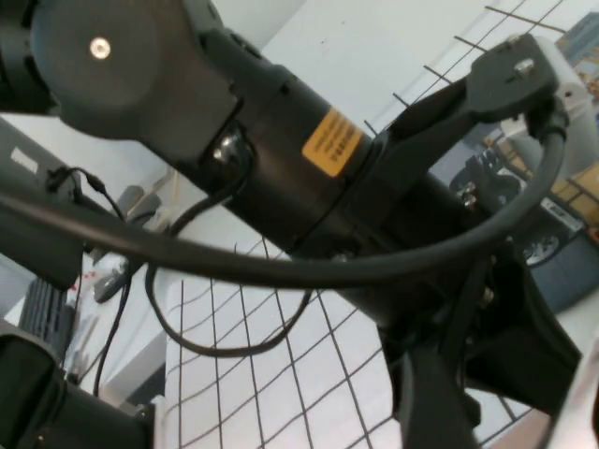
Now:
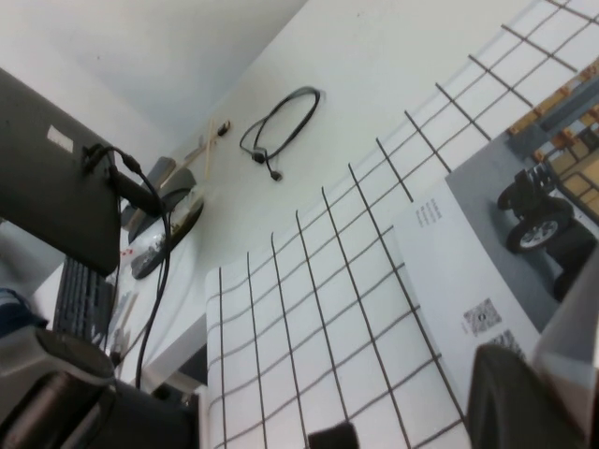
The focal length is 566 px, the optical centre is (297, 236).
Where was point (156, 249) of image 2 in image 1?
[120, 271]
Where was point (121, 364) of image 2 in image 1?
[78, 386]
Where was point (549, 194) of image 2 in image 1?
[498, 172]
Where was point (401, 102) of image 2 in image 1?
[361, 109]
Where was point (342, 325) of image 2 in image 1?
[301, 322]
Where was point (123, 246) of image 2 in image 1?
[85, 269]
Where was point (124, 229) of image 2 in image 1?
[87, 255]
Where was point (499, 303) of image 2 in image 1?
hidden
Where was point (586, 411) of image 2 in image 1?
on the gripper
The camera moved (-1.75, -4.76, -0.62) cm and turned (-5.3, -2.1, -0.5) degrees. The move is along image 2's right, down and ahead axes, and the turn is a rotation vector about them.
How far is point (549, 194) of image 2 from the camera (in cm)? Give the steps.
Match in image 1: (498, 172)
Lens distortion: small
With the camera's turn undone = (498, 172) rotated by (5.3, 2.1, 0.5) degrees = (526, 119)
Parallax in y = 119 - 194 = -75 px
Pixels from centre = 119 - 236 = -117 px
Depth = (focal length · move down - pixels from centre · move ahead) / parallax = (566 · (-4.76) - (-117) · (-0.62)) / (-75) = (-2694.16 - 72.54) / (-75) = -2766.7 / (-75) = 36.9 cm
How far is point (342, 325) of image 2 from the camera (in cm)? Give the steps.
Match in image 1: (301, 322)
Lens distortion: small
With the camera's turn undone = (301, 322) rotated by (5.3, 2.1, 0.5) degrees = (321, 269)
Parallax in y = 269 - 325 = -56 px
Pixels from centre = 269 - 236 = 33 px
Depth = (focal length · move down - pixels from centre · move ahead) / parallax = (566 · (-4.76) - 33 · (-0.62)) / (-56) = (-2694.16 - (-20.46)) / (-56) = -2673.7 / (-56) = 47.7 cm
